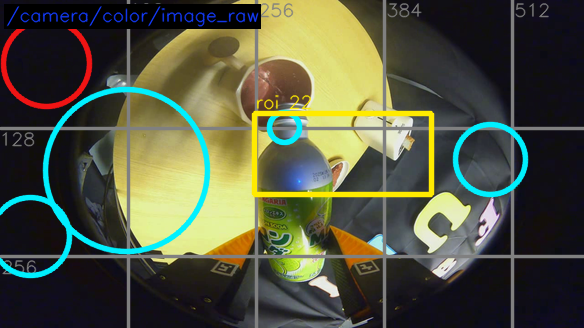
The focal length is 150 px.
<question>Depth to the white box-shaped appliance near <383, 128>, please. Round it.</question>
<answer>around 35 centimetres</answer>
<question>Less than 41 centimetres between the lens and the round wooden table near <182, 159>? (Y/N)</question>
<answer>Y</answer>
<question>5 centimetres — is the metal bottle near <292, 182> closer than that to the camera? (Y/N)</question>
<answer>N</answer>
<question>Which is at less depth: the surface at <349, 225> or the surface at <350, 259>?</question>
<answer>the surface at <350, 259></answer>
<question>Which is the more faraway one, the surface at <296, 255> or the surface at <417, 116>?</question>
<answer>the surface at <417, 116></answer>
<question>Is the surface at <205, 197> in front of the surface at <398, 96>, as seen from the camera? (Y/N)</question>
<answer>Y</answer>
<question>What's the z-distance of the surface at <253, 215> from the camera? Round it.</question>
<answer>around 44 centimetres</answer>
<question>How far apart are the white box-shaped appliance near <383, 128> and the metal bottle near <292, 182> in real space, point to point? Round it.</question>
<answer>around 38 centimetres</answer>
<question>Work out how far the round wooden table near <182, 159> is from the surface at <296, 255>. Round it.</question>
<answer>around 25 centimetres</answer>
